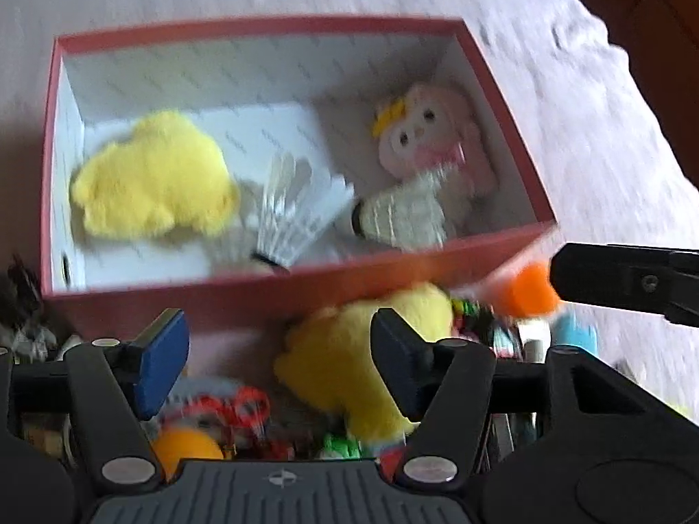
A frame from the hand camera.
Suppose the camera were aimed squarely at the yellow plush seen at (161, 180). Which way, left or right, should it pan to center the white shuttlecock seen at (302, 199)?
Right
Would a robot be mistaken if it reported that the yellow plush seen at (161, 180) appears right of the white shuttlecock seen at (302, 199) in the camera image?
Yes
